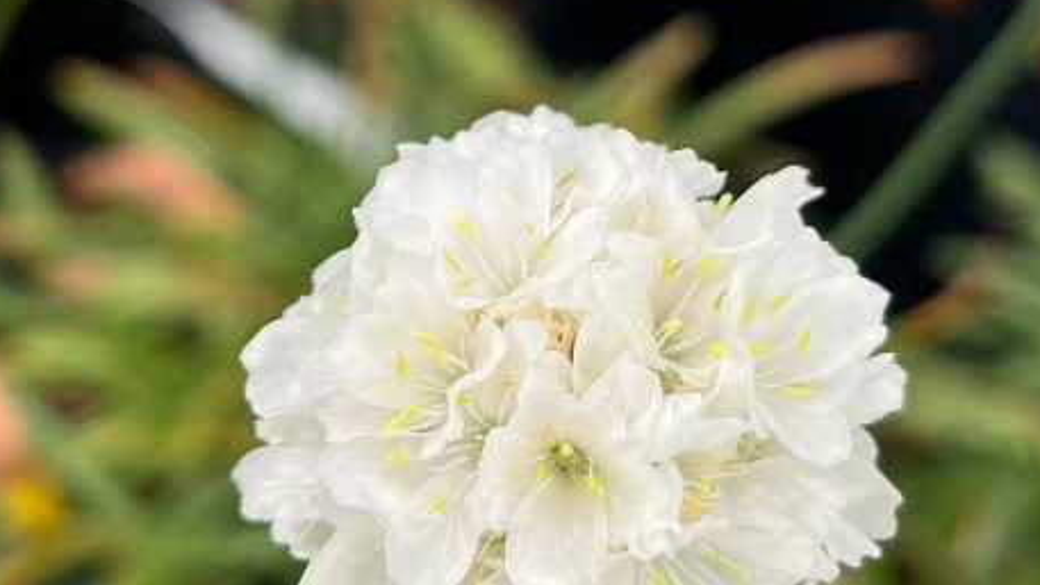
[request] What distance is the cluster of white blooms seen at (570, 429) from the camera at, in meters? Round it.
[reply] approximately 0.11 meters
